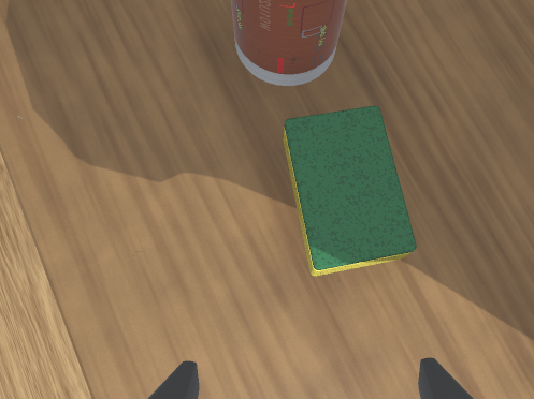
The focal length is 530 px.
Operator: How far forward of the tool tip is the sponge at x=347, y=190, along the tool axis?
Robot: 14.8 cm.
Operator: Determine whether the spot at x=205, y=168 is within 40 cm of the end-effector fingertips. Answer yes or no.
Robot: Yes.
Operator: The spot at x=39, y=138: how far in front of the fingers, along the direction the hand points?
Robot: 18.5 cm.
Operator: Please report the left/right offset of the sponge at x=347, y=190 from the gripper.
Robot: Right: 2.2 cm.
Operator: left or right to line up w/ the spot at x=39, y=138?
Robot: Left.
